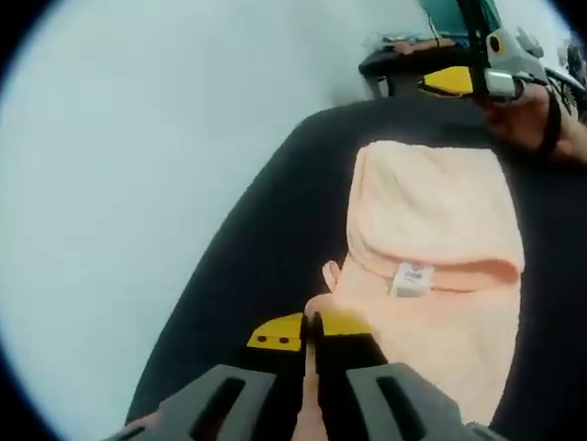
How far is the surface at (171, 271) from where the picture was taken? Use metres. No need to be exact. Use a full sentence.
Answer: Looking through the camera, the surface at (171, 271) is about 0.32 metres away.
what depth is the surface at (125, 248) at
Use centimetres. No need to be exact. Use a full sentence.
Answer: Along the camera's viewing axis, the surface at (125, 248) is 25 centimetres out.
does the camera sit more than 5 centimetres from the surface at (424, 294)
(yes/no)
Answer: Yes.
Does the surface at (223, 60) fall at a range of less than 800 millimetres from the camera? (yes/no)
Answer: Yes.
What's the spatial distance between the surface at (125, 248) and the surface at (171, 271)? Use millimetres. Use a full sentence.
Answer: The surface at (125, 248) and the surface at (171, 271) sit about 94 millimetres from each other.
